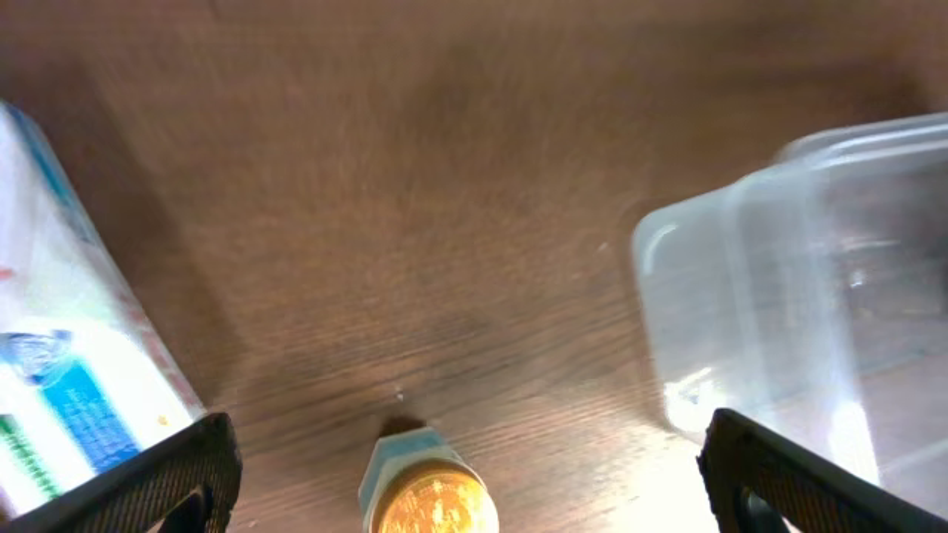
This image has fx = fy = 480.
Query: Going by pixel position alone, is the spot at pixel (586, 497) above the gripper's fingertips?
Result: No.
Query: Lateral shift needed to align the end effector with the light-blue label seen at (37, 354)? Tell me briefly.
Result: Estimate: 12.9 cm left.
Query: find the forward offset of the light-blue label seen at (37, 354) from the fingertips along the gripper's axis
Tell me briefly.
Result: Looks like 4.5 cm.
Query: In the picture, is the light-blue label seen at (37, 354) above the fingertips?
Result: Yes.
